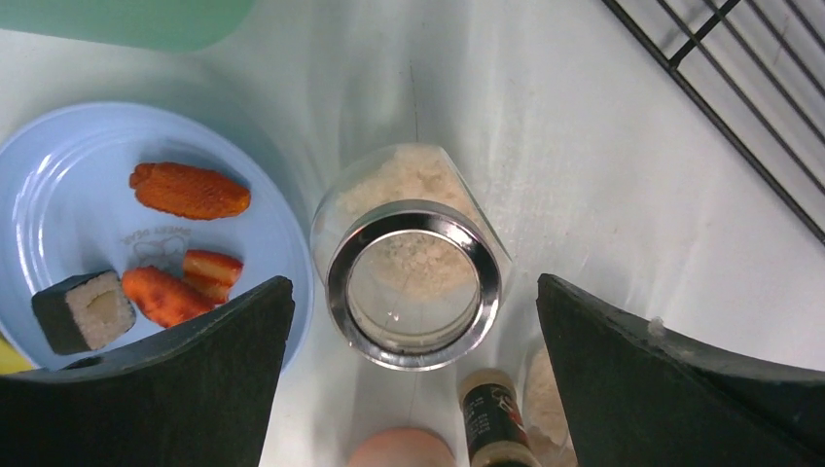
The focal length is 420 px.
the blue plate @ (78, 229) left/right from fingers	left 211 mm
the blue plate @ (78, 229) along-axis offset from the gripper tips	85 mm
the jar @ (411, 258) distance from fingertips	15 mm
